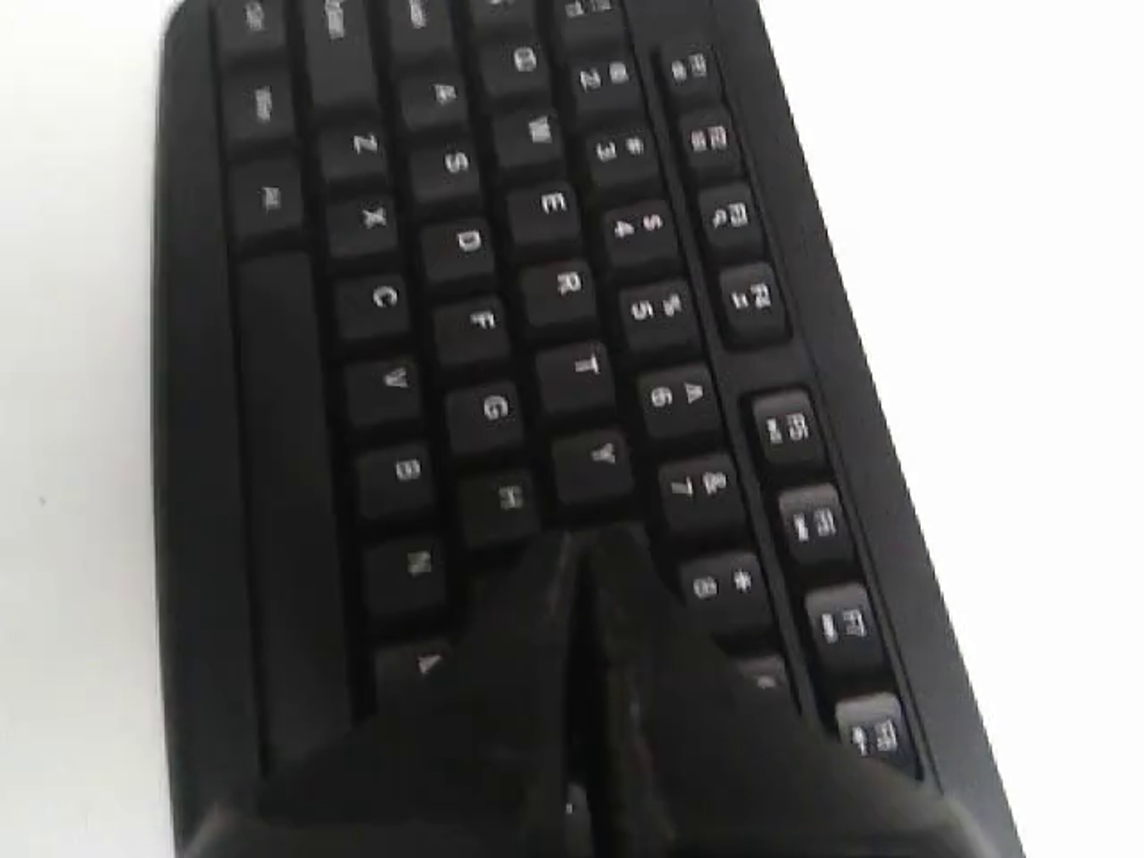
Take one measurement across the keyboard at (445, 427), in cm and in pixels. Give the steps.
True span ≈ 14.6 cm
Opposite edges: (158, 427), (883, 427)
Span in the image = 883 − 158 = 725 px
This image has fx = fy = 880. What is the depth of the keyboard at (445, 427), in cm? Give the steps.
Distance from the camera = focal length × true span / span in the image = 880 × 14.6 / 725 = 17.7 cm
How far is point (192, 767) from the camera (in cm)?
16.0
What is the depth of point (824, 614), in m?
0.16
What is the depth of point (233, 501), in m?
0.17
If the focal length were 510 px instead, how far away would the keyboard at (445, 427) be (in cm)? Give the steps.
Distance from the camera = focal length × true span / span in the image = 510 × 14.6 / 725 = 10.3 cm
